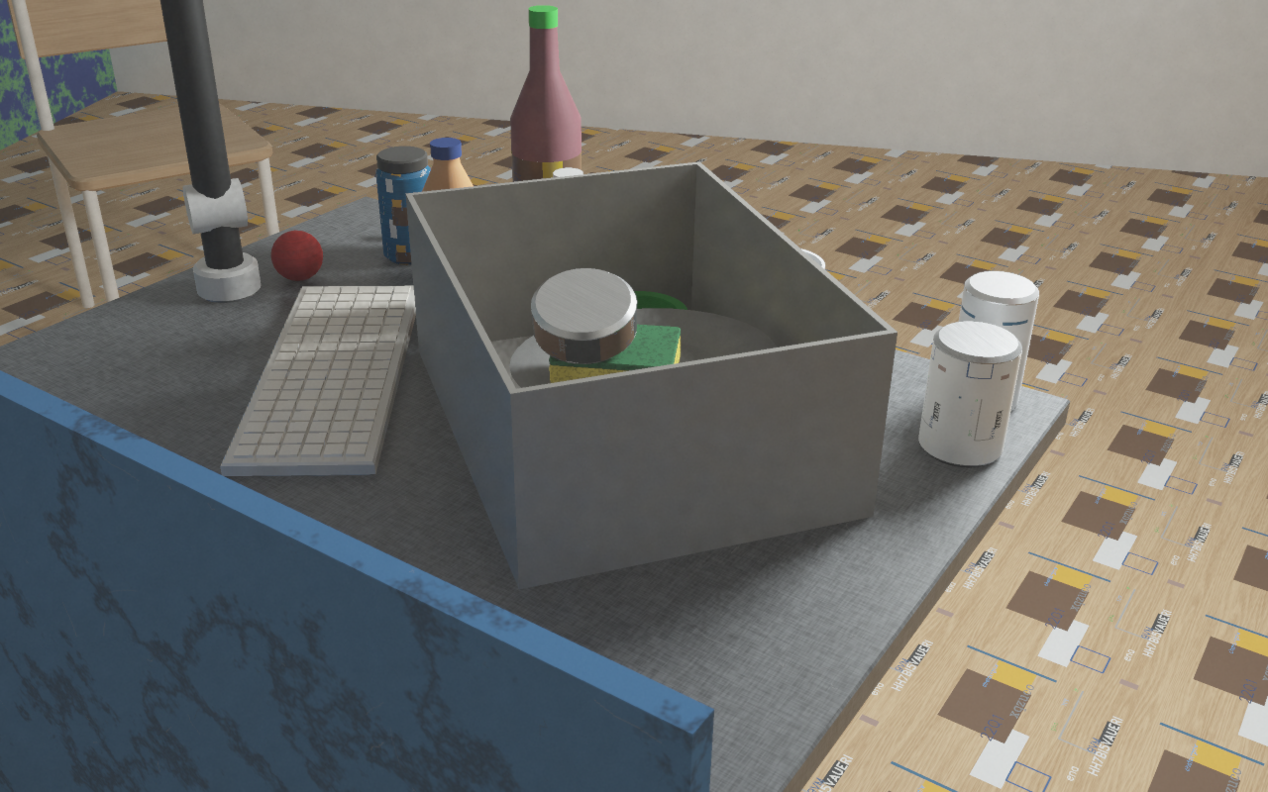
The actual distance between the jar at x=392, y=189 and the can at x=583, y=316 is close to 0.50 meters.
The keyboard at x=327, y=385 appears at a camera distance of 1.16 meters.
In camera coordinates, the can at x=583, y=316 has a depth of 0.98 meters.
The depth gap between pixel x=802, y=336 and the farther pixel x=1076, y=258 is 2.38 meters.
Measured in 3D, the distance from the keyboard at x=327, y=385 to pixel x=158, y=76 is 4.02 meters.
Comparing pixel x=158, y=76 with the jar at x=392, y=189, the object at greater depth is pixel x=158, y=76.
The range from the camera to pixel x=919, y=439 is 1.11 meters.
